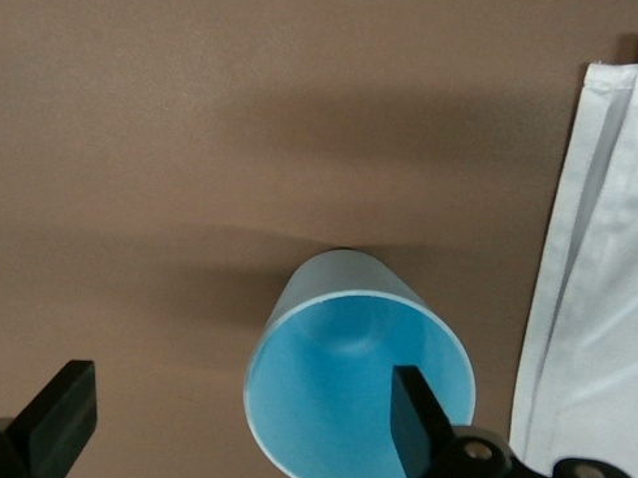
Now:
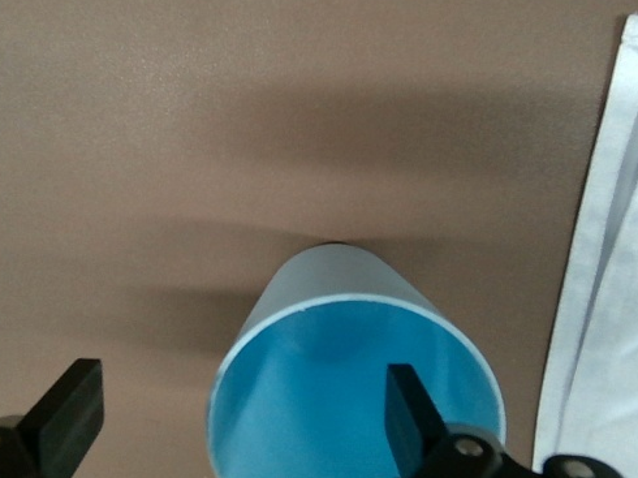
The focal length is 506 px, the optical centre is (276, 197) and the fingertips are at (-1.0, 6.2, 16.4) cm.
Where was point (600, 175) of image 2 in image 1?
[567, 194]
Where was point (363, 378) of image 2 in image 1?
[366, 362]
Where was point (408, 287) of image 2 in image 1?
[404, 287]
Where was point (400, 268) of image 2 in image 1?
[398, 271]
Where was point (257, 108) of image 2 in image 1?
[269, 108]
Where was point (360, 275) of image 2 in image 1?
[365, 276]
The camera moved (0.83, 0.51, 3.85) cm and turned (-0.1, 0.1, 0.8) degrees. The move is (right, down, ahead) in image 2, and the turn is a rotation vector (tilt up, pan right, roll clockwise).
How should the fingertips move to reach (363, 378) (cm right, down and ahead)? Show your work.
In image 1: (366, 362)
Lens distortion: small
Without the rotation = (366, 362) rotated by (0.1, -0.1, -0.8) degrees = (367, 360)
Shift in y = 360 − 378 = -18 px
Pixels from centre = 360 − 197 = 163 px
Depth = (focal length × move down − pixels from centre × move ahead) / shift = (506 × 0.51 − 163 × 3.85) / (-18) = (258.06 − 627.55) / (-18) = -369.49 / (-18) = 20.5 cm
Right of the camera = (x − centre x) × depth / focal length = (363 − 276) × 20.5 / 506 = 3.5 cm
Down from the camera = (y − centre y) × depth / focal length = (378 − 197) × 20.5 / 506 = 7.3 cm
From the fingertips = (right, down, depth) − fingertips = (3.5, 7.3, 20.5) − (-1.0, 6.2, 16.4) = (4.5, 1.1, 4.1) cm
Between the fingers? no
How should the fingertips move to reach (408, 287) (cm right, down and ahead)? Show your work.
In image 1: (404, 287)
Lens distortion: small
Without the rotation = (404, 287) rotated by (0.1, -0.1, -0.8) degrees = (404, 284)
Shift in x = 404 − 408 = -4 px, too small to triangulate
Estimated depth ≈ 15.7 cm
Right of the camera = (x − centre x) × depth / focal length = (408 − 276) × 15.7 / 506 = 4.1 cm
Down from the camera = (y − centre y) × depth / focal length = (287 − 197) × 15.7 / 506 = 2.8 cm
From the fingertips = (right, down, depth) − fingertips = (4.1, 2.8, 15.7) − (-1.0, 6.2, 16.4) = (5.1, -3.4, -0.7) cm
Between the fingers? no
